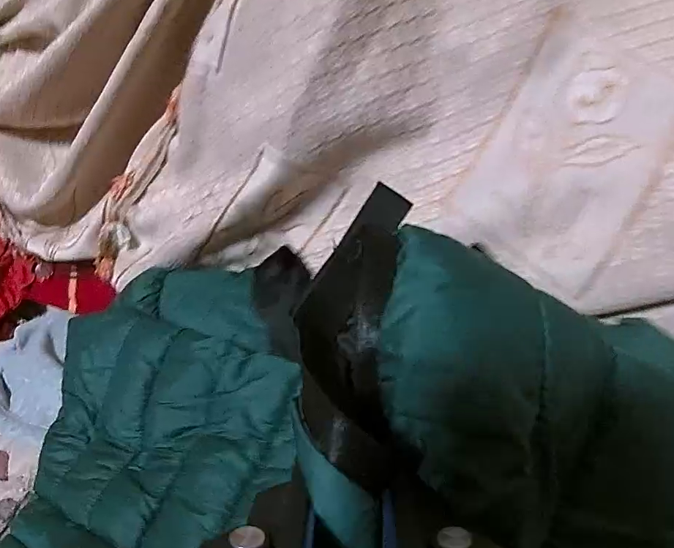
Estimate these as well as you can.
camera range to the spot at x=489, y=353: 9.2 centimeters.
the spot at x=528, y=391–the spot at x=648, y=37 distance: 27.9 centimeters.
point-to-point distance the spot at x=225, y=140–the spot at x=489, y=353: 29.1 centimeters.
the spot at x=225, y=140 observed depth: 32.9 centimeters.
